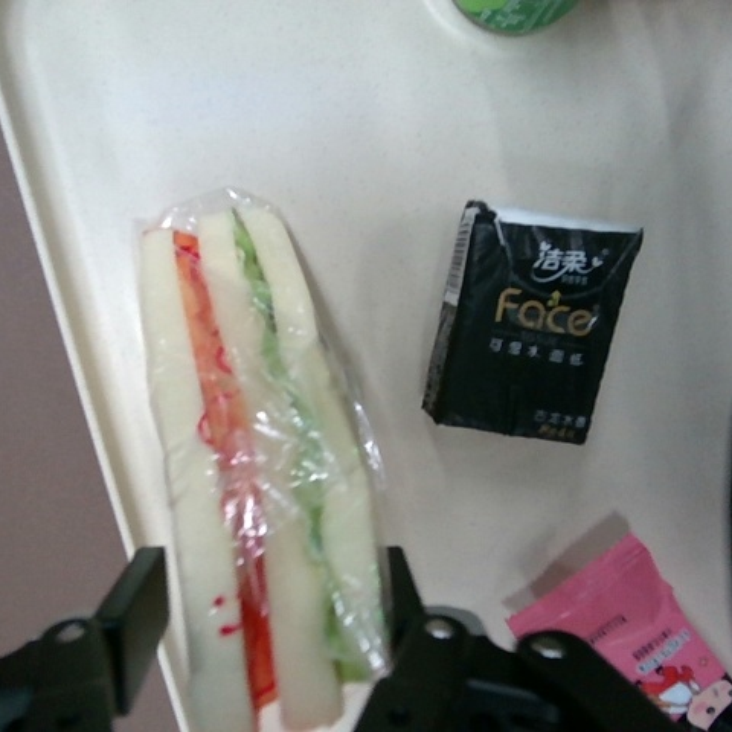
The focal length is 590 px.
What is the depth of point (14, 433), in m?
0.21
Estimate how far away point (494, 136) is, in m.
0.19
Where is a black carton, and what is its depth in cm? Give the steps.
Location: (534, 340)
Endpoints: (507, 434), (553, 217)
Size in the image = sqrt((553 - 507)^2 + (434 - 217)^2) = 222 px
True size ≈ 6.7 cm
Depth = focal length * true size / size in the image = 590 * 6.7 / 222 = 17.8 cm
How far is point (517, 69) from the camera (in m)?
0.19
